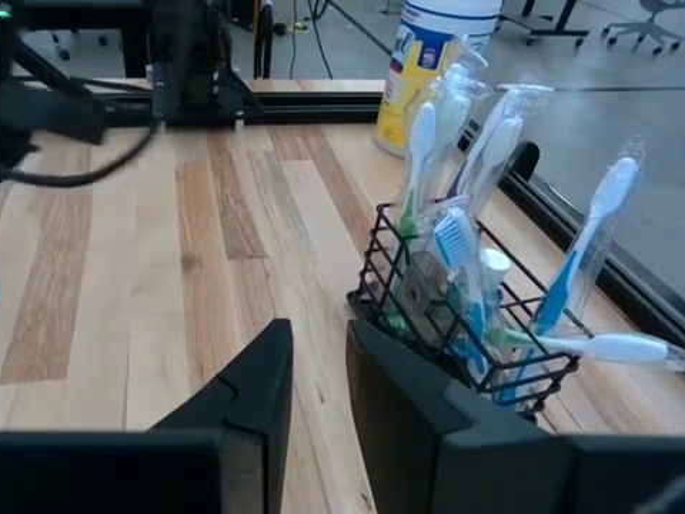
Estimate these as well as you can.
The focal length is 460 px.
Is the robot's gripper left of the holder at (400, 299) in this frame? Return a boolean.

true

If we drive the gripper forward 10 centimetres, do the fingertips stop short of the point where they'd be even with the holder at (400, 299)? Return a boolean.

true

